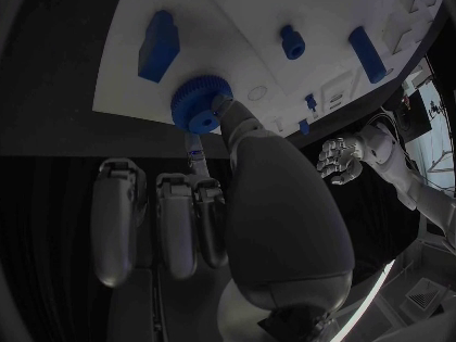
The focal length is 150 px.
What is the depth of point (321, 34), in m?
0.094
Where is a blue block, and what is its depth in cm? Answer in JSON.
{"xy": [156, 46], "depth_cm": 5.2}
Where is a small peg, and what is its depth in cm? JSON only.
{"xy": [291, 41], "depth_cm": 7.4}
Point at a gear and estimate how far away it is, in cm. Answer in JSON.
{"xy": [200, 102], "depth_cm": 12.4}
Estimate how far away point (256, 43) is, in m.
0.093
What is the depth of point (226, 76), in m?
0.131
